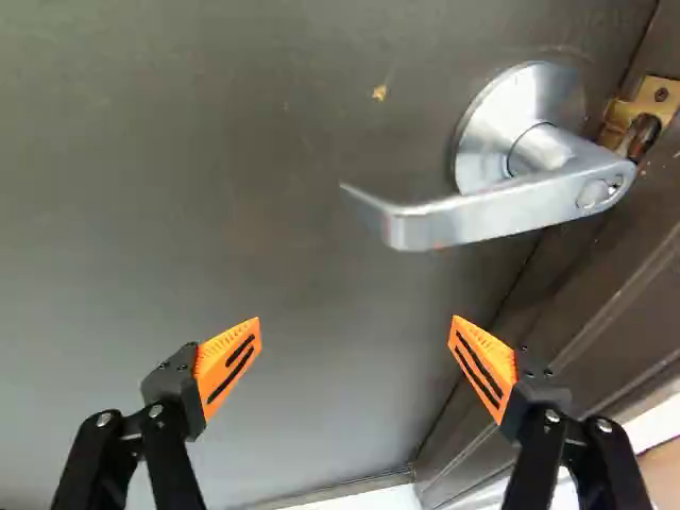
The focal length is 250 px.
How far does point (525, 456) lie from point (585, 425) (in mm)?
37

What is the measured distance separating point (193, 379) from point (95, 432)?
0.118 feet

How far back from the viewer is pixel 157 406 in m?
0.102

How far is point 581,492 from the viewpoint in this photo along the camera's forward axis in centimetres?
9.4

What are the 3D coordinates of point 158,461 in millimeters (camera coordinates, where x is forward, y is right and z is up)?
(86, -66, -68)

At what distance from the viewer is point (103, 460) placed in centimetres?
8.6

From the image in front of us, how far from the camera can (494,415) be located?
0.416 feet

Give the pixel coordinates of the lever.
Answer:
(499,214)

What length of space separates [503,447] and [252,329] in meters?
0.422

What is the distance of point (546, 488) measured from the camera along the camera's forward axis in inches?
3.06

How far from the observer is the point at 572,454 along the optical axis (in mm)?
100

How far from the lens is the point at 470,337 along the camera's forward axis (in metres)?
0.153

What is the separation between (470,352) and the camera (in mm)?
152

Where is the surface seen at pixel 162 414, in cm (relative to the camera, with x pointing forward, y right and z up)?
(10.0, -7.5, -5.9)
